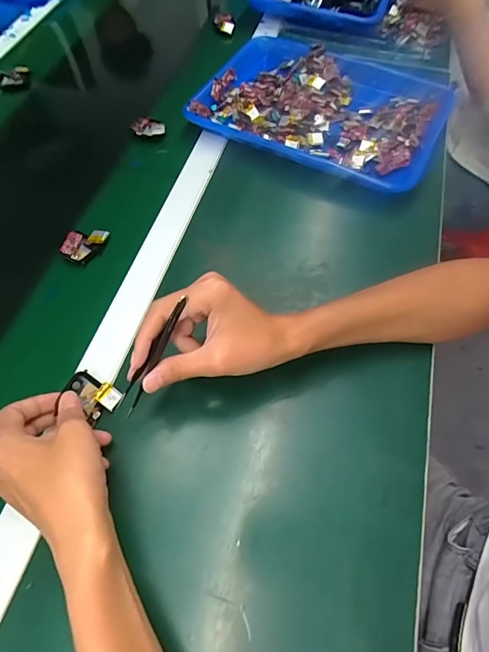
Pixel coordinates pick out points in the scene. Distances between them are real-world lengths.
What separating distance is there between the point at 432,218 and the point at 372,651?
0.452 m

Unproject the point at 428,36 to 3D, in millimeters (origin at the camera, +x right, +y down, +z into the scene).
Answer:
(317, -499, 706)

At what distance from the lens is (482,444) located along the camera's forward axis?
105.2 centimetres

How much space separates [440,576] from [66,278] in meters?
0.548

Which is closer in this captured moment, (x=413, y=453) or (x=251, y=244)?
(x=413, y=453)

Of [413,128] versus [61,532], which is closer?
[61,532]

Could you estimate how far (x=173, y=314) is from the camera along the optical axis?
1.034 feet

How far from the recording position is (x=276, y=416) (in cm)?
38.3

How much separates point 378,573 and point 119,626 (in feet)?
0.625

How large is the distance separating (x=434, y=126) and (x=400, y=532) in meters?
0.526

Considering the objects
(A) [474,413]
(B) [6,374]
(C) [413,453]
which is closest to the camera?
(C) [413,453]

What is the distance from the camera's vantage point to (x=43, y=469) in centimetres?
27.8

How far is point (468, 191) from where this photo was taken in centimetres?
79.3

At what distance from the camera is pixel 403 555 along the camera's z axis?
1.040 feet

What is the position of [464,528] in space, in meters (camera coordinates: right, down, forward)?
(0.265, 0.244, 0.493)

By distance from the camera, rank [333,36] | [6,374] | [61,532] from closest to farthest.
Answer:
[61,532] → [6,374] → [333,36]

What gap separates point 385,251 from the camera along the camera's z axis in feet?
1.640

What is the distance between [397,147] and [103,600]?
577mm

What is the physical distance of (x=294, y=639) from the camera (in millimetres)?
296

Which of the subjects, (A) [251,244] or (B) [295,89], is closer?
(A) [251,244]

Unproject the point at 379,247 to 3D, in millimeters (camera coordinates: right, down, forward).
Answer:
(167, -97, 505)

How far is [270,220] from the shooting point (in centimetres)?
51.0

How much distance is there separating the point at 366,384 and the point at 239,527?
6.93 inches
